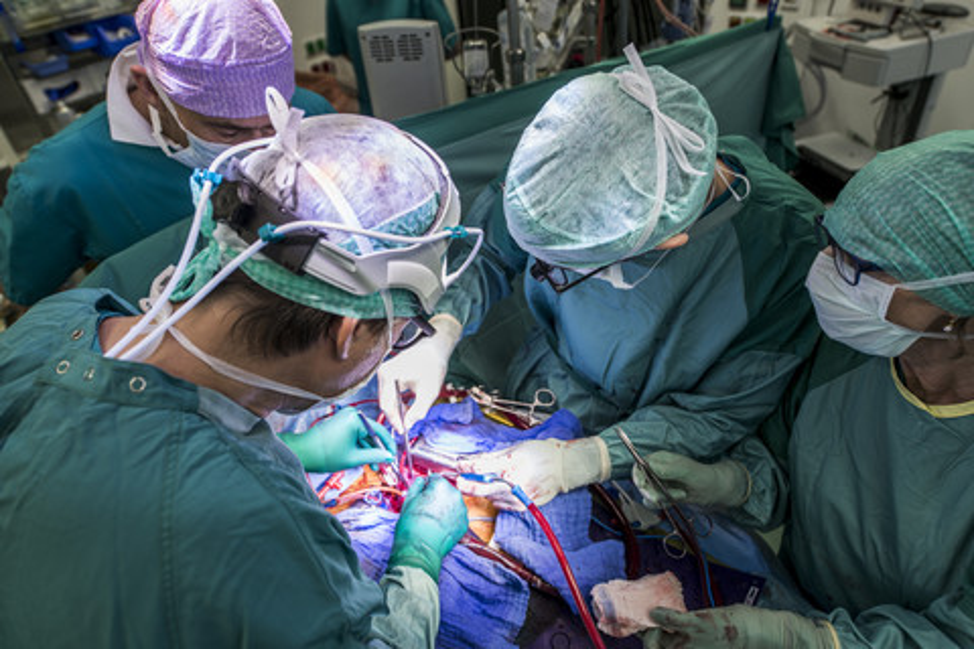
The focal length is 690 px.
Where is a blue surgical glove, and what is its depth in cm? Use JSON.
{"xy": [339, 443], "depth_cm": 84.4}
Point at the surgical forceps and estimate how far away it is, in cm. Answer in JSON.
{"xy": [670, 514], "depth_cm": 86.7}
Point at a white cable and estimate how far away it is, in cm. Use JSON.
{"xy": [185, 248], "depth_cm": 51.4}
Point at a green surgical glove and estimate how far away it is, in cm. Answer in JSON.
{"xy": [694, 481], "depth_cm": 82.8}
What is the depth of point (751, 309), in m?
0.824
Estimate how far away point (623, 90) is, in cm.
74.0
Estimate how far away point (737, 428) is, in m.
0.868
